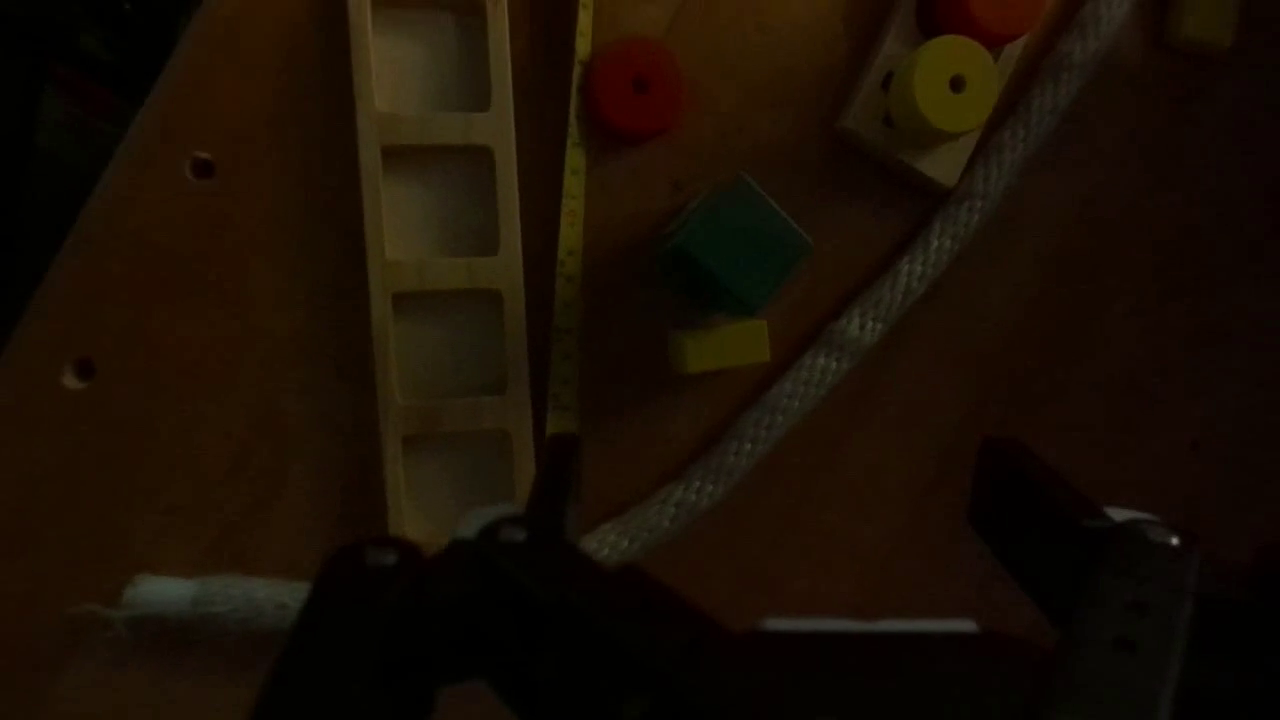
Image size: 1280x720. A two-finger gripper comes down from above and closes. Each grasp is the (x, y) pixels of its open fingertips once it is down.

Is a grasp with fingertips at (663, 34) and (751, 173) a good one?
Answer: No

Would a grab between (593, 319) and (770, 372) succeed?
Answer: No

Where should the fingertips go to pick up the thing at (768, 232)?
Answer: [[662, 194], [773, 310]]

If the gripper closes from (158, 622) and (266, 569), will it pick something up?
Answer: No

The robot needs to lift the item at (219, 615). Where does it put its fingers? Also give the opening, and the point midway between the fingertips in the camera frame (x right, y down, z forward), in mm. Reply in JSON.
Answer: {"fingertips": [[209, 649], [216, 541]], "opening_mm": 40, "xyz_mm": [-154, 83, 262]}

